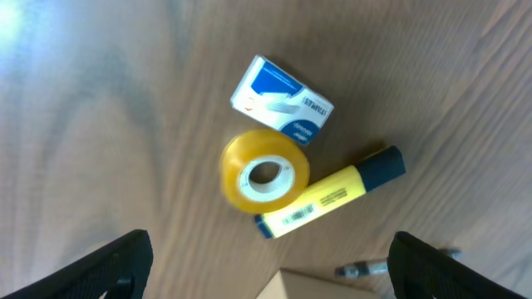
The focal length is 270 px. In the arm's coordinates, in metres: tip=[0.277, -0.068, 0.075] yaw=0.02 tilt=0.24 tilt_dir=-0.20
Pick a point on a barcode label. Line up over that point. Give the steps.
Barcode label: at (307, 210)
Spot straight below the gripper: (236, 141)
Gap right in the picture ≈ 0.048 m
Gap up in the picture ≈ -0.056 m
Picture right, in the arm's axes = (cos(yaw), sin(yaw)) = (cos(0.02), sin(0.02)) = (1.000, 0.020)
Picture up, in the arm's axes = (-sin(yaw), cos(yaw)) = (-0.020, 1.000)
Move = gap right × picture right + gap up × picture up = 0.048 × (1.000, 0.020) + (-0.056) × (-0.020, 1.000) = (0.049, -0.055) m
Goal = tip + move = (0.277, -0.068) + (0.049, -0.055) = (0.326, -0.123) m
Length of the move = √(0.049² + (-0.055)²) = 0.074 m
Lined up to begin with (within 0.02 m)? 0.074 ≥ 0.02, so no
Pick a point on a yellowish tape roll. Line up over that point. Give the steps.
Yellowish tape roll: at (261, 146)
Spot straight below the gripper: (236, 141)
Gap right in the picture ≈ 0.014 m
Gap up in the picture ≈ -0.001 m
Picture right, in the arm's axes = (cos(yaw), sin(yaw)) = (cos(0.02), sin(0.02)) = (1.000, 0.020)
Picture up, in the arm's axes = (-sin(yaw), cos(yaw)) = (-0.020, 1.000)
Move = gap right × picture right + gap up × picture up = 0.014 × (1.000, 0.020) + (-0.001) × (-0.020, 1.000) = (0.014, -0.001) m
Goal = tip + move = (0.277, -0.068) + (0.014, -0.001) = (0.291, -0.069) m
Length of the move = √(0.014² + (-0.001)²) = 0.014 m
Lined up to begin with (within 0.02 m)? 0.014 < 0.02, so yes
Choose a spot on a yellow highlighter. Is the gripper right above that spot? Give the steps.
Yellow highlighter: at (347, 183)
Spot straight below the gripper: (236, 141)
Gap right in the picture ≈ 0.075 m
Gap up in the picture ≈ -0.038 m
Picture right, in the arm's axes = (cos(yaw), sin(yaw)) = (cos(0.02), sin(0.02)) = (1.000, 0.020)
Picture up, in the arm's axes = (-sin(yaw), cos(yaw)) = (-0.020, 1.000)
Move = gap right × picture right + gap up × picture up = 0.075 × (1.000, 0.020) + (-0.038) × (-0.020, 1.000) = (0.076, -0.036) m
Goal = tip + move = (0.277, -0.068) + (0.076, -0.036) = (0.353, -0.104) m
Length of the move = √(0.076² + (-0.036)²) = 0.084 m
Lined up (within 0.02 m)? 0.084 ≥ 0.02, so no
